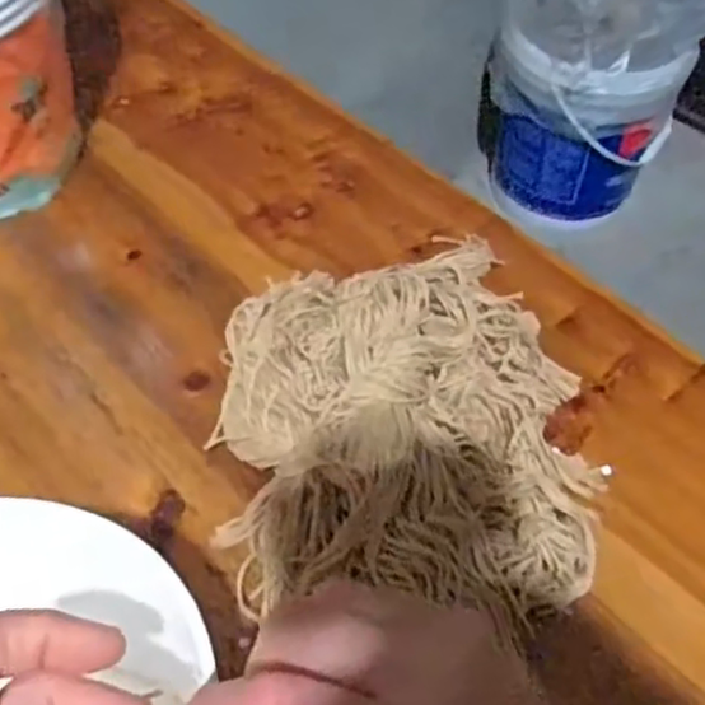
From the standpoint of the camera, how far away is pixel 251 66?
70.9cm

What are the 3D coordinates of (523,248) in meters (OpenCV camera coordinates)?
(0.116, -0.071, 0.566)

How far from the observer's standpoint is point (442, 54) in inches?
56.92

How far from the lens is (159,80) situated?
2.309 feet

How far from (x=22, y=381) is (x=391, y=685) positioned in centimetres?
28.5

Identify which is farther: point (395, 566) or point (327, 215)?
point (327, 215)

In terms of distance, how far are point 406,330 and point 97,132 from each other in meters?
0.338

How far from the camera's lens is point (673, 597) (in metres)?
0.422

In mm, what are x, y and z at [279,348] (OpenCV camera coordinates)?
(-38, -4, 463)

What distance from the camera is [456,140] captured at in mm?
1561

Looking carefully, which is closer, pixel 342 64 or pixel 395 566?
pixel 395 566

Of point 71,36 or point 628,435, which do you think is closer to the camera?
point 628,435

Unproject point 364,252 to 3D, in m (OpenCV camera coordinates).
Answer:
(0.009, -0.069, 0.575)

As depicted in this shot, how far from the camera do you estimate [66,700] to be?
248 mm

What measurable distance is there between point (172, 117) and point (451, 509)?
41.5cm

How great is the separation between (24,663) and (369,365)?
0.233m

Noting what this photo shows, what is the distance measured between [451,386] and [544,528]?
3.60 inches

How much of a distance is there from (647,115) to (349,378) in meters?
1.064

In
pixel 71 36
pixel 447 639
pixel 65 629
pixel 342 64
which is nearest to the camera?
pixel 65 629

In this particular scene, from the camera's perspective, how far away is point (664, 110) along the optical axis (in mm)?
1337

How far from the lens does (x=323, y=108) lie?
2.192ft

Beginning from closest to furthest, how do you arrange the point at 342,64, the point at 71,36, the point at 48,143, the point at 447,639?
the point at 447,639
the point at 48,143
the point at 71,36
the point at 342,64

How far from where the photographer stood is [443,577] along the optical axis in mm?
387
